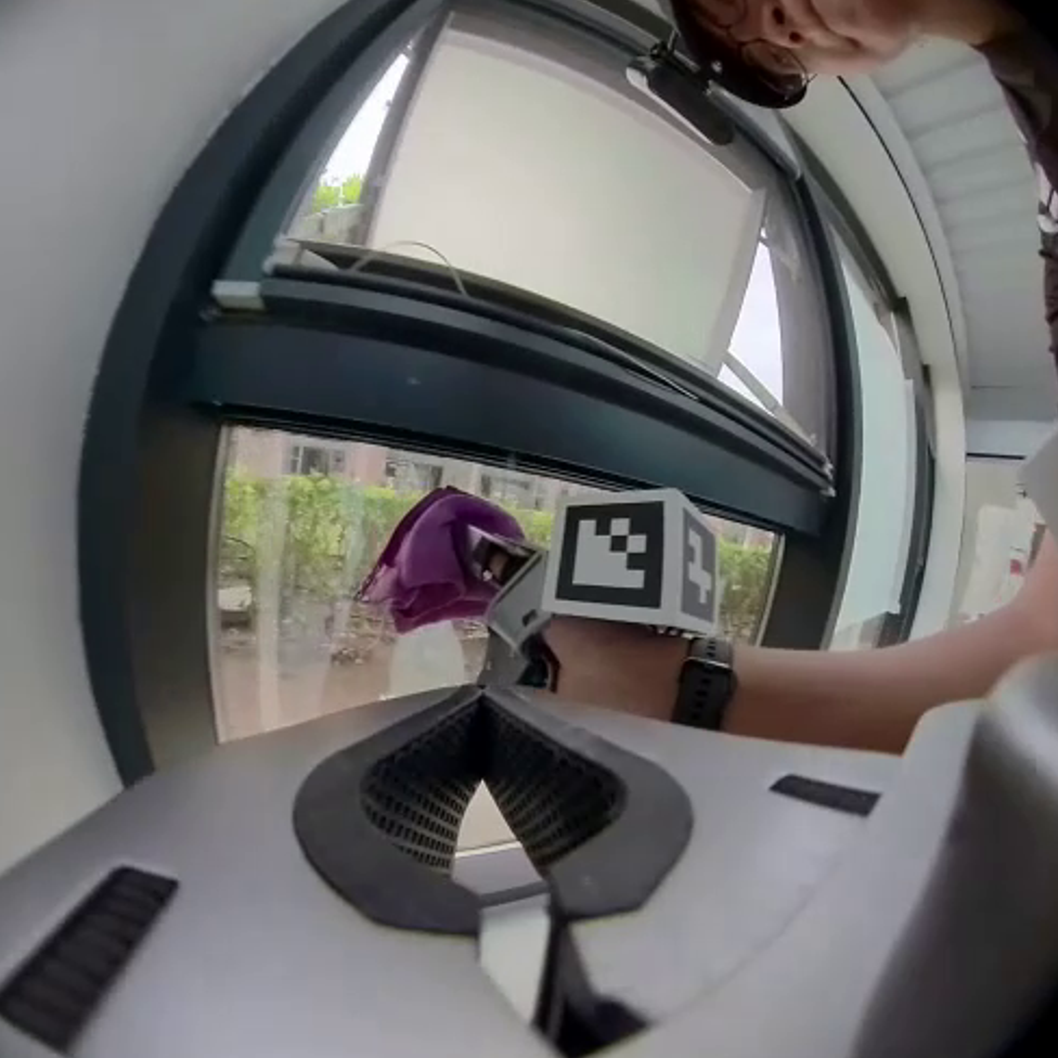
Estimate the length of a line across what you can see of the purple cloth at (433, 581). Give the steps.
Actual size ≈ 13.9 cm
Edges: (404, 632), (482, 499)
Size in the image = √((482 − 404)² + (632 − 499)²) = 154 px
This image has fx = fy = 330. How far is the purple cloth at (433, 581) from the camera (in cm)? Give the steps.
Distance = focal length × actual size / size in the image = 330 × 13.9 / 154 = 29.8 cm
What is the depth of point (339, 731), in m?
0.07
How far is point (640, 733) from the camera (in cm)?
6.6
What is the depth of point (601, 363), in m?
0.23
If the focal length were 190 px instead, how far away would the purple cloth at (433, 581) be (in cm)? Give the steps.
Distance = focal length × actual size / size in the image = 190 × 13.9 / 154 = 17.1 cm
